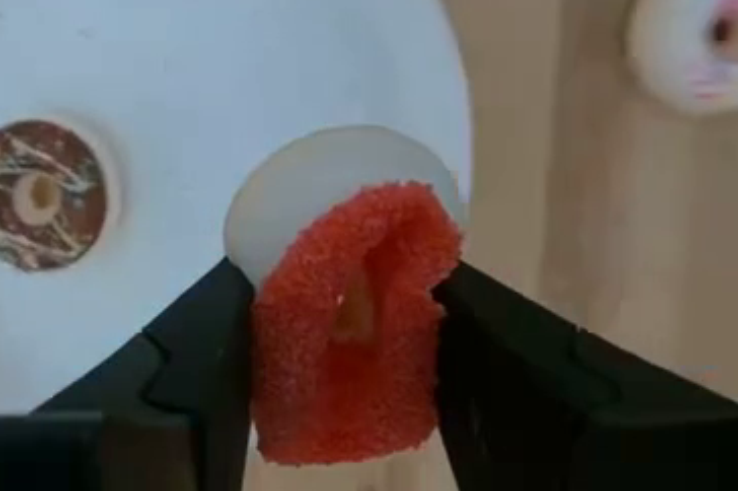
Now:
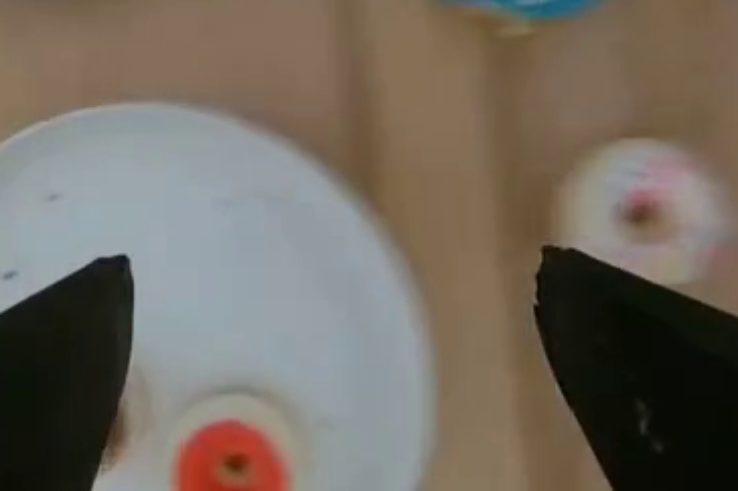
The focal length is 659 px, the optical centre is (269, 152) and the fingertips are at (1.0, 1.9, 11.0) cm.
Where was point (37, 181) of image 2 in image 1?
out of view
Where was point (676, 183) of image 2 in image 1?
out of view
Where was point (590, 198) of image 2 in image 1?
[680, 1]
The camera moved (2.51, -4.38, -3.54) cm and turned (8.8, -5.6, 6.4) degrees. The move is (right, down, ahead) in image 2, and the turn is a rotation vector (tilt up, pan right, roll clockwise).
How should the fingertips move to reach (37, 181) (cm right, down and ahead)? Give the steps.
Match in image 1: out of view, so can't triangulate
Depth by eye ≈ 24.5 cm
Right of the camera = (x − centre x) × depth ÷ focal length = (37 − 269) × 24.5 ÷ 659 = -8.6 cm
Down from the camera = (y − centre y) × depth ÷ focal length = (181 − 152) × 24.5 ÷ 659 = 1.1 cm
From the fingertips = (right, down, depth) − fingertips = (-8.6, 1.1, 24.5) − (1.0, 1.9, 11.0) = (-9.6, -0.8, 13.5) cm
Between the fingers? no
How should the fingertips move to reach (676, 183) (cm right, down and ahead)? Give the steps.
Match in image 1: out of view, so can't triangulate
Depth by eye ≈ 20.7 cm
Right of the camera = (x − centre x) × depth ÷ focal length = (676 − 269) × 20.7 ÷ 659 = 12.8 cm
Down from the camera = (y − centre y) × depth ÷ focal length = (183 − 152) × 20.7 ÷ 659 = 1.0 cm
From the fingertips = (right, down, depth) − fingertips = (12.8, 1.0, 20.7) − (1.0, 1.9, 11.0) = (11.8, -0.9, 9.7) cm
Between the fingers? no
